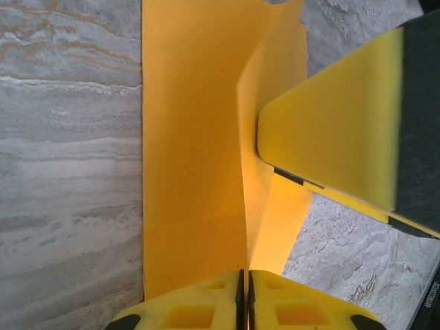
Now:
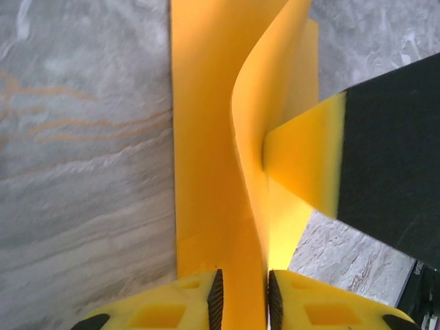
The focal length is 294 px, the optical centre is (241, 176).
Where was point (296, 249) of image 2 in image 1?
[296, 235]
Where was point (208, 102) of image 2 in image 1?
[220, 66]
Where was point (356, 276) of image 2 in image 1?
[359, 286]
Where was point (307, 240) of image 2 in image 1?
[308, 230]
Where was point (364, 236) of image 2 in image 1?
[370, 245]
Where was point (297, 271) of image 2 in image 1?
[297, 258]
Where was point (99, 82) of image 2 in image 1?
[126, 23]
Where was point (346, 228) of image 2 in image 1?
[350, 230]
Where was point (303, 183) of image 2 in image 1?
moved
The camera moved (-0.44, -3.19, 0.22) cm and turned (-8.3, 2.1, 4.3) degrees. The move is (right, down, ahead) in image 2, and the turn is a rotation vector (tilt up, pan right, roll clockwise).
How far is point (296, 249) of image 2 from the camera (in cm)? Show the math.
Match in image 1: (296, 235)
Lens distortion: small
Without the rotation = (296, 235) rotated by (8.3, -2.1, -4.3) degrees = (287, 188)
Disparity in y = 188 − 249 = -61 px
Pixels from centre = 188 − 176 = 12 px
Depth = (focal length × move down − pixels from centre × move ahead) ÷ disparity = (294 × (-3.19) − 12 × 0.22) ÷ (-61) = (-937.86 − 2.64) ÷ (-61) = -940.5 ÷ (-61) = 15.4 cm
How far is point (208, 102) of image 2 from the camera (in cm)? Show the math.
Match in image 1: (220, 66)
Lens distortion: small
Without the rotation = (220, 66) rotated by (8.3, -2.1, -4.3) degrees = (197, 16)
Disparity in y = 16 − 102 = -86 px
Pixels from centre = 16 − 176 = -160 px
Depth = (focal length × move down − pixels from centre × move ahead) ÷ disparity = (294 × (-3.19) − (-160) × 0.22) ÷ (-86) = (-937.86 − (-35.2)) ÷ (-86) = -902.66 ÷ (-86) = 10.5 cm
